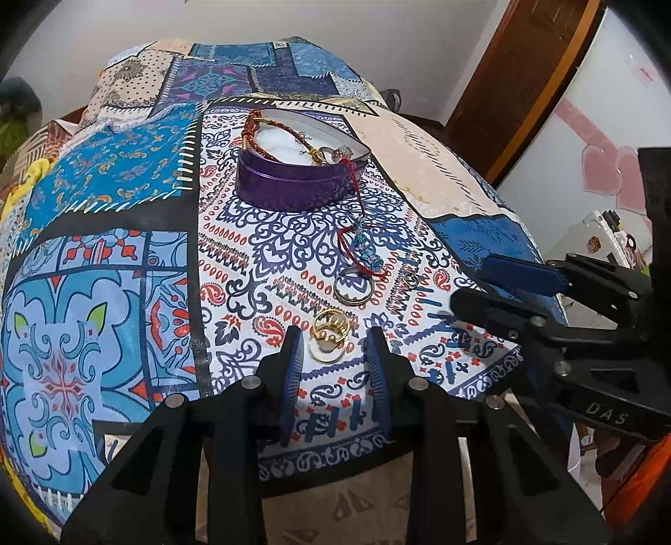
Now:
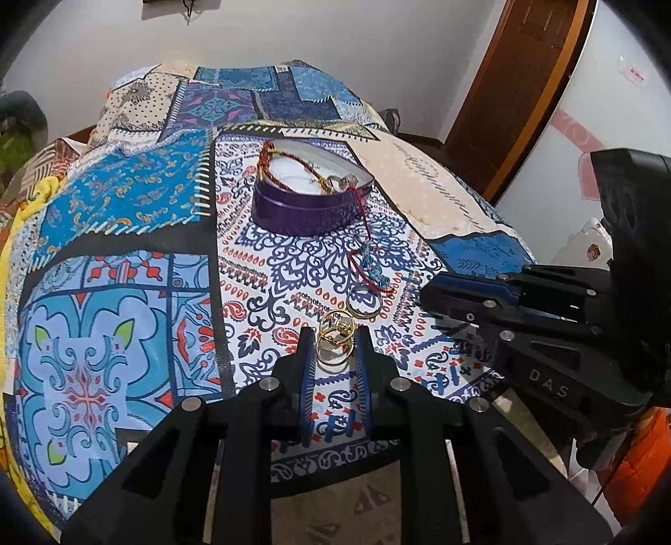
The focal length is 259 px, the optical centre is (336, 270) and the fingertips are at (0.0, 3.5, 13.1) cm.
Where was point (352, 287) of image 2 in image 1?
[341, 269]
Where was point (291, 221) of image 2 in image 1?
[277, 195]
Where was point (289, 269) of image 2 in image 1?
[273, 249]
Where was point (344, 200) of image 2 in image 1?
[336, 173]
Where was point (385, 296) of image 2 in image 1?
[377, 280]
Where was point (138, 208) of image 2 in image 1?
[119, 184]
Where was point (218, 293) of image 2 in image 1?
[196, 273]
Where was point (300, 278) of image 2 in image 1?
[284, 260]
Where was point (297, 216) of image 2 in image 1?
[284, 190]
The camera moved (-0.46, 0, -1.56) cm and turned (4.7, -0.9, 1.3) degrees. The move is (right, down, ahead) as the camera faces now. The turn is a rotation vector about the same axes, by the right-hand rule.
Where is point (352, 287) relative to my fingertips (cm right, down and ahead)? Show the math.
In image 1: (341, 269)
Lens distortion: small
Without the rotation = (341, 269) rotated by (-4.7, 0.9, -1.3) degrees = (345, 290)
Shift in x = 345 - 352 = -7 px, too small to triangulate
Depth by eye ~ 16.2 cm
Right of the camera = (x - centre x) * depth / focal length = (352 - 336) * 16.2 / 259 = 1.0 cm
Down from the camera = (y - centre y) * depth / focal length = (287 - 270) * 16.2 / 259 = 1.1 cm
From the fingertips = (right, down, depth) - fingertips = (1.0, 1.1, 16.2) - (0.0, 3.5, 13.1) = (1.0, -2.4, 3.1) cm
Would the fingertips close on that exact spot? no
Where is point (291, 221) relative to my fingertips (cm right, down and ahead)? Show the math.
In image 1: (277, 195)
Lens distortion: too large to triangulate
Depth by eye ~ 16.9 cm
Right of the camera = (x - centre x) * depth / focal length = (291 - 336) * 16.9 / 259 = -2.9 cm
Down from the camera = (y - centre y) * depth / focal length = (221 - 270) * 16.9 / 259 = -3.2 cm
From the fingertips = (right, down, depth) - fingertips = (-2.9, -3.2, 16.9) - (0.0, 3.5, 13.1) = (-2.9, -6.7, 3.8) cm
Would the fingertips close on that exact spot? no
